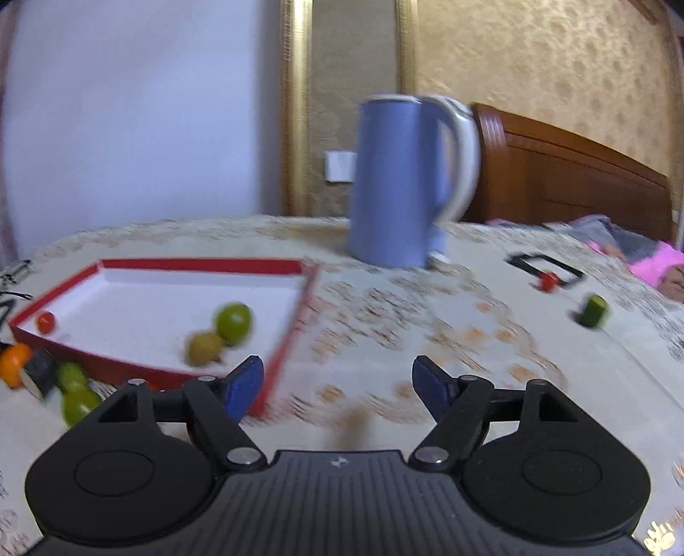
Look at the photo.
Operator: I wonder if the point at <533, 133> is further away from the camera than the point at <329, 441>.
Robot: yes
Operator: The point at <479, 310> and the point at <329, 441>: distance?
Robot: 8.6in
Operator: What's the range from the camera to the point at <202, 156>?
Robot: 35.7in
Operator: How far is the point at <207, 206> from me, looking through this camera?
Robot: 38.2in
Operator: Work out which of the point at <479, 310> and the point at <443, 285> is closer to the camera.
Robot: the point at <479, 310>
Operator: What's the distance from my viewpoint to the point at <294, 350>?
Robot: 10.1in
